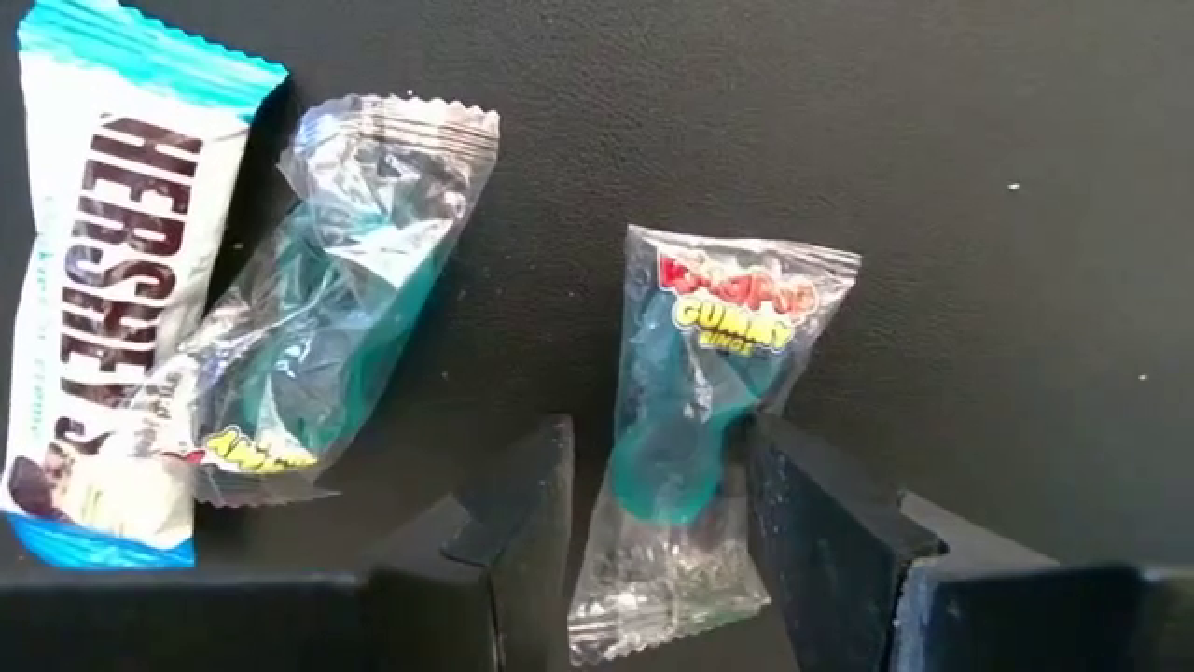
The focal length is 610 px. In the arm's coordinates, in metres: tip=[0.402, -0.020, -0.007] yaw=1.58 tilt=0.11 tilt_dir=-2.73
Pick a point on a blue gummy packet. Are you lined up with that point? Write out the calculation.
Blue gummy packet: at (706, 404)
Spot straight below the gripper: (666, 439)
Error right in the image ≈ 0.006 m
Error up in the image ≈ 0.011 m
Image right, in the arm's axes = (cos(yaw), sin(yaw)) = (cos(1.58), sin(1.58)) = (-0.009, 1.000)
Image up, in the arm's axes = (-sin(yaw), cos(yaw)) = (-1.000, -0.009)
Move = error right × image right + error up × image up = 0.006 × (-0.009, 1.000) + 0.011 × (-1.000, -0.009) = (-0.011, 0.006) m
New position = tip + move = (0.402, -0.020) + (-0.011, 0.006) = (0.391, -0.014) m
Distance to move = √((-0.011)² + 0.006²) = 0.013 m
Lined up (within 0.02 m)? 0.013 < 0.02, so yes
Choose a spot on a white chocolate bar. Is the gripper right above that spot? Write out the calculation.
White chocolate bar: at (112, 280)
Spot straight below the gripper: (666, 439)
Error right in the image ≈ -0.083 m
Error up in the image ≈ 0.032 m
Image right, in the arm's axes = (cos(yaw), sin(yaw)) = (cos(1.58), sin(1.58)) = (-0.009, 1.000)
Image up, in the arm's axes = (-sin(yaw), cos(yaw)) = (-1.000, -0.009)
Move = error right × image right + error up × image up = -0.083 × (-0.009, 1.000) + 0.032 × (-1.000, -0.009) = (-0.031, -0.083) m
New position = tip + move = (0.402, -0.020) + (-0.031, -0.083) = (0.371, -0.103) m
Distance to move = √((-0.031)² + (-0.083)²) = 0.089 m
Lined up (within 0.02 m)? 0.089 ≥ 0.02, so no
